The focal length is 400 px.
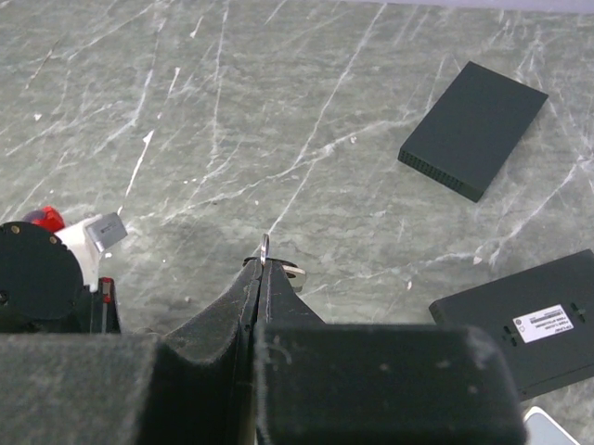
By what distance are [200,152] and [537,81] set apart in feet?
1.421

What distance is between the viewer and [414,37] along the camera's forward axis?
559 mm

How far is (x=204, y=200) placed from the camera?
1.536ft

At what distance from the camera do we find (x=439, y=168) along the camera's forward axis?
1.438 ft

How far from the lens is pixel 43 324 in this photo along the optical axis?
0.637 feet

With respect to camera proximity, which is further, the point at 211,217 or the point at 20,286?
the point at 211,217

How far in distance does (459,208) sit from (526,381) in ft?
0.591

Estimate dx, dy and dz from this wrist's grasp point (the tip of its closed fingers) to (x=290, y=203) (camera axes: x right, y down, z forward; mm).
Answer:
(3, -40, 310)

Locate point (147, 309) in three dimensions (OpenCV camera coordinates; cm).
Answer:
(-15.8, 9.1, 41.6)

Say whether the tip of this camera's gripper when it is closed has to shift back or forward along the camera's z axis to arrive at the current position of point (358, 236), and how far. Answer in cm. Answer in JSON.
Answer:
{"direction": "forward", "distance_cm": 28.7}

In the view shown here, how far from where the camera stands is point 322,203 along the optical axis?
0.456 meters

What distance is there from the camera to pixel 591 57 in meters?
0.523

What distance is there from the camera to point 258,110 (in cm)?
52.2

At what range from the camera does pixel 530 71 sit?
0.519 meters

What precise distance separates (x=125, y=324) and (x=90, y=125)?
0.285 meters

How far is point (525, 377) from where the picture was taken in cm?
34.5

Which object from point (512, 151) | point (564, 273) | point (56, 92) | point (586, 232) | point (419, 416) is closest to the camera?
point (419, 416)

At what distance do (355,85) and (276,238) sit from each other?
23.7cm

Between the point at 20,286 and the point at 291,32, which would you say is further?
the point at 291,32

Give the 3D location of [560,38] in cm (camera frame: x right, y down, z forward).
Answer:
(34.7, -24.4, 54.0)

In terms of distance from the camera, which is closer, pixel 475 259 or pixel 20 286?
pixel 20 286

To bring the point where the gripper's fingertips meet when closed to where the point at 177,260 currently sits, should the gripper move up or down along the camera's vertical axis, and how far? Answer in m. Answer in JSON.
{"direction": "down", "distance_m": 0.024}

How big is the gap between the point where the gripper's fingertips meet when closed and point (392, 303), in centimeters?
28.2

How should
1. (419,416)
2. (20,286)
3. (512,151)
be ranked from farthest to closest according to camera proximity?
(512,151) > (20,286) > (419,416)

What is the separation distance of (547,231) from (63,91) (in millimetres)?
644

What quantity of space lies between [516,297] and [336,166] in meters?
0.229

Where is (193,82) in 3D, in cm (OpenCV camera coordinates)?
(-14.4, -19.6, 55.2)
